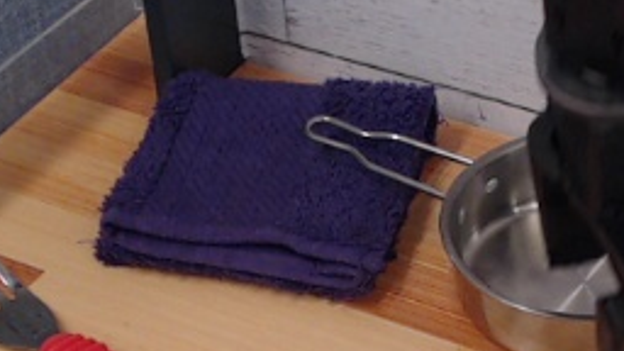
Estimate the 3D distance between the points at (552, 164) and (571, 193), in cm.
3.6
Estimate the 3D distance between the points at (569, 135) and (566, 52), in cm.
3.7
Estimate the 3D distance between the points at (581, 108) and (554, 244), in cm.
10.9
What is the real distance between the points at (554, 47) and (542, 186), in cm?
8.2
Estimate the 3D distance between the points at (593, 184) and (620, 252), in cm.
1.9
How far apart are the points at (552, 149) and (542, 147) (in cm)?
0.3
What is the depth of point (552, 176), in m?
0.432
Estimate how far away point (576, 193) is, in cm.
39.4
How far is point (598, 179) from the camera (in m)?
0.375
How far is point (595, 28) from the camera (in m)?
0.340
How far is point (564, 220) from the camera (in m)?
0.450
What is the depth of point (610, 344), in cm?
39.6
